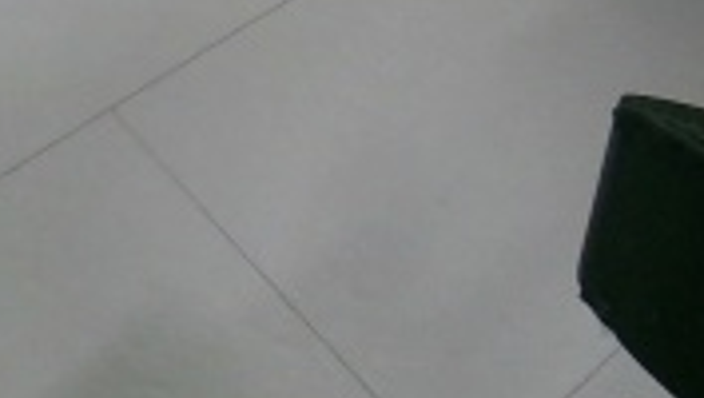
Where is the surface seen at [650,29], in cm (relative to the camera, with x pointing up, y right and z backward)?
(3.6, 6.1, -20.1)

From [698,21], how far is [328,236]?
0.099 meters

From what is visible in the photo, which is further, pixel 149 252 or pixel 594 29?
pixel 594 29

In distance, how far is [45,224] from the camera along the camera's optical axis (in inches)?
5.84

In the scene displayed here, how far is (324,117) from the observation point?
0.566 feet

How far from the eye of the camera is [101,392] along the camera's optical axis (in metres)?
0.135

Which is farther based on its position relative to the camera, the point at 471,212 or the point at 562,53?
the point at 562,53

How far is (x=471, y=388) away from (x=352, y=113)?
0.188ft

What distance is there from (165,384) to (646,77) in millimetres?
118

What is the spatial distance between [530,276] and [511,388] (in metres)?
0.022

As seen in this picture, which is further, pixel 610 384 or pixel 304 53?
pixel 304 53

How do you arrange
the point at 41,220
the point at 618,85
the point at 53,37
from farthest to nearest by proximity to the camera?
the point at 618,85, the point at 53,37, the point at 41,220

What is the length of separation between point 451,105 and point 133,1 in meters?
0.069

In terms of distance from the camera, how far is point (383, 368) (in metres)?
0.148

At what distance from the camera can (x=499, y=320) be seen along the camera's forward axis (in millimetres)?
157

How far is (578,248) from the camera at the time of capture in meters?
0.168

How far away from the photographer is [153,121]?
164 mm

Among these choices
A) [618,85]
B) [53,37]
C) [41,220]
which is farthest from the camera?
[618,85]

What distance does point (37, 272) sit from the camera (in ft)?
0.470

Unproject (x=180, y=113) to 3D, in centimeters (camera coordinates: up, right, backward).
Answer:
(1.7, -3.3, -16.6)

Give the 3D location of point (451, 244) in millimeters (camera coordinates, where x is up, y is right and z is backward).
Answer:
(-8, 17, -163)

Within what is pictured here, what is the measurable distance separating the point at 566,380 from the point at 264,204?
0.193 feet

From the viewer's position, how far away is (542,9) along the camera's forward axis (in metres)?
0.198
